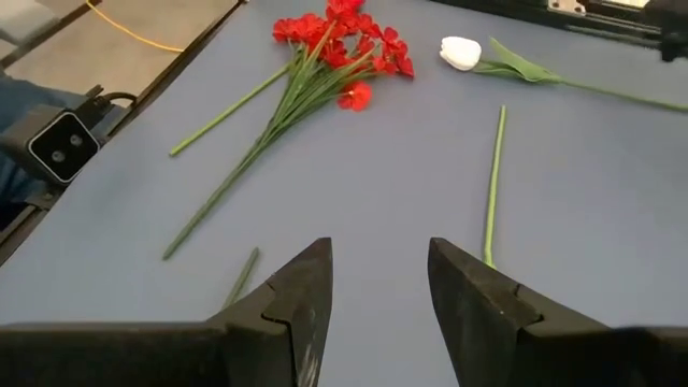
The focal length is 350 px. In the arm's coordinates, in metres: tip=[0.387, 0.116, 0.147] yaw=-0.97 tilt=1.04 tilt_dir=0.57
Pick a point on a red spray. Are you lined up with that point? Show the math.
Red spray: pixel (342, 44)
Going straight down, the gripper lands at: (351, 365)
Gap right in the image ≈ -0.013 m
Gap up in the image ≈ 0.312 m
Image right, in the arm's axes = (cos(yaw), sin(yaw)) = (cos(-0.97), sin(-0.97)) = (0.565, -0.825)
Image up, in the arm's axes = (-sin(yaw), cos(yaw)) = (0.825, 0.565)
Move = gap right × image right + gap up × image up = -0.013 × (0.565, -0.825) + 0.312 × (0.825, 0.565) = (0.250, 0.187) m
Goal = tip + move = (0.387, 0.116) + (0.250, 0.187) = (0.637, 0.303) m
Distance to move = √(0.250² + 0.187²) = 0.312 m
Lined up (within 0.02 m)? 0.312 ≥ 0.02, so no
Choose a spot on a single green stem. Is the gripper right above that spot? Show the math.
Single green stem: pixel (493, 183)
Going straight down, the gripper lands at: (351, 365)
Gap right in the image ≈ 0.127 m
Gap up in the image ≈ 0.150 m
Image right, in the arm's axes = (cos(yaw), sin(yaw)) = (cos(-0.97), sin(-0.97)) = (0.565, -0.825)
Image up, in the arm's axes = (-sin(yaw), cos(yaw)) = (0.825, 0.565)
Move = gap right × image right + gap up × image up = 0.127 × (0.565, -0.825) + 0.150 × (0.825, 0.565) = (0.196, -0.020) m
Goal = tip + move = (0.387, 0.116) + (0.196, -0.020) = (0.583, 0.096) m
Distance to move = √(0.196² + (-0.020)²) = 0.197 m
Lined up (within 0.02 m)? 0.197 ≥ 0.02, so no
